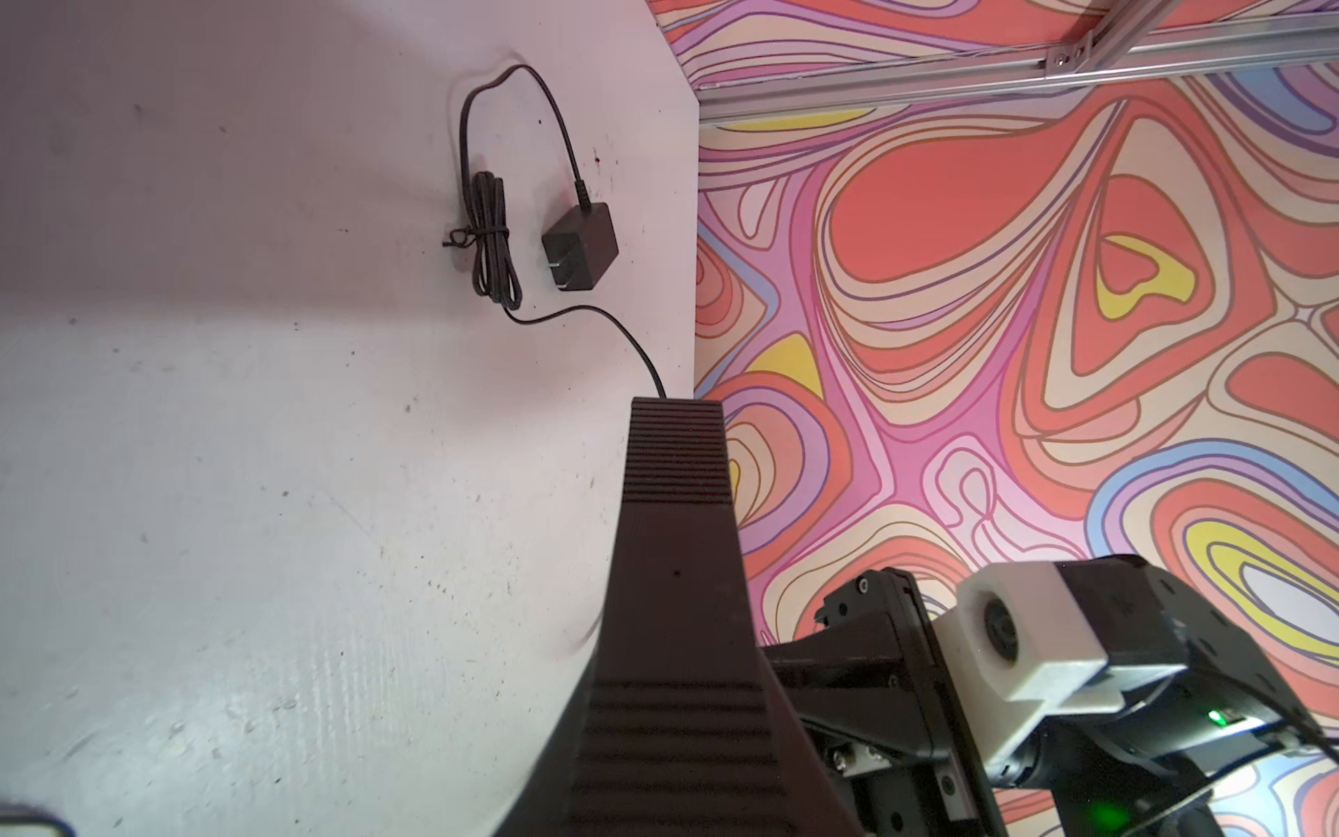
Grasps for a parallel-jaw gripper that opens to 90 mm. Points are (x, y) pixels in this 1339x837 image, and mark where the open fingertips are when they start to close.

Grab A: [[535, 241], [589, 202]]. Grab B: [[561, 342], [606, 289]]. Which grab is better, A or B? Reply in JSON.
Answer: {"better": "A", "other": "misses"}

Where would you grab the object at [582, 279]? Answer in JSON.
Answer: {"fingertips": [[540, 186], [583, 313]]}

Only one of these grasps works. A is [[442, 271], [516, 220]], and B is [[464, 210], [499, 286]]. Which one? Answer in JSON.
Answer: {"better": "A", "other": "too_narrow"}

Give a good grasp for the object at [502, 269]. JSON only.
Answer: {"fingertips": [[474, 146], [502, 332]]}

